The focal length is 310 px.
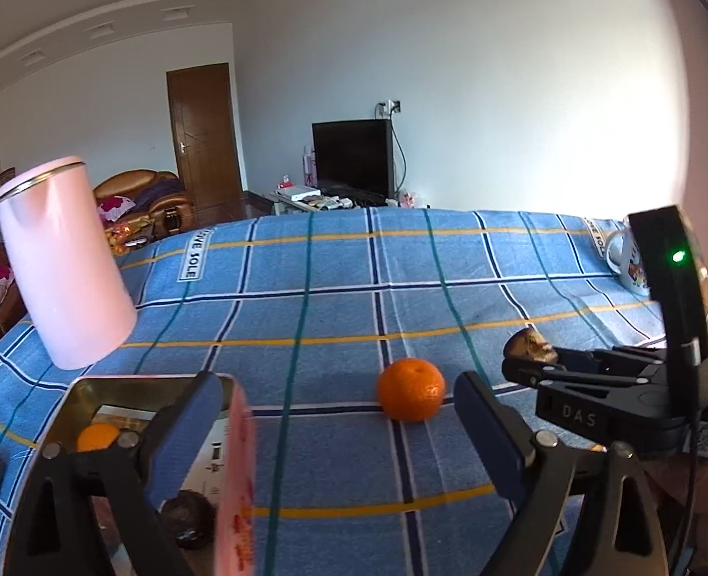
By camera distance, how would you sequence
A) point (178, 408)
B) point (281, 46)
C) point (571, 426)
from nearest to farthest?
point (178, 408) → point (571, 426) → point (281, 46)

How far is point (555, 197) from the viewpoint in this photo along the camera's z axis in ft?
3.335

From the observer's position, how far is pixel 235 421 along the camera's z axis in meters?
0.150

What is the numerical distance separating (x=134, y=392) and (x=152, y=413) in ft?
0.081

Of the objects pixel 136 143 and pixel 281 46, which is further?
pixel 136 143

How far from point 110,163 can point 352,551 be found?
4.367m

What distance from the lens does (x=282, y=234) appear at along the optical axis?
15.28 inches

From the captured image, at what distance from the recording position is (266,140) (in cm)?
311.5

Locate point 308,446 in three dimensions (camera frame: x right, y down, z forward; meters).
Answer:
(-0.029, 0.105, 0.183)

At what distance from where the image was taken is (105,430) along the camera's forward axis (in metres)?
0.146

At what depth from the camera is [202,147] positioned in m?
3.560

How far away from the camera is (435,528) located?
0.422ft

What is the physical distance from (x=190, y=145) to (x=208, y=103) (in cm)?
64.6

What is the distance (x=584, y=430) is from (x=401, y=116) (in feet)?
5.777

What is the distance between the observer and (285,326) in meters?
0.299

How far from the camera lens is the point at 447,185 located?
1460 mm

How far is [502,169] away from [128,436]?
1441mm

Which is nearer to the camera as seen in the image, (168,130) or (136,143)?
(136,143)

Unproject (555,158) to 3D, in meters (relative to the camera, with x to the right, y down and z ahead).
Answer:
(0.803, -0.509, 0.952)

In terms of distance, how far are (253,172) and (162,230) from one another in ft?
5.463

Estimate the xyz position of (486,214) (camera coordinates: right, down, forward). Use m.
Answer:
(0.193, -0.106, 0.411)

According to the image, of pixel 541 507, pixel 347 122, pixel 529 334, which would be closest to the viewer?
pixel 541 507
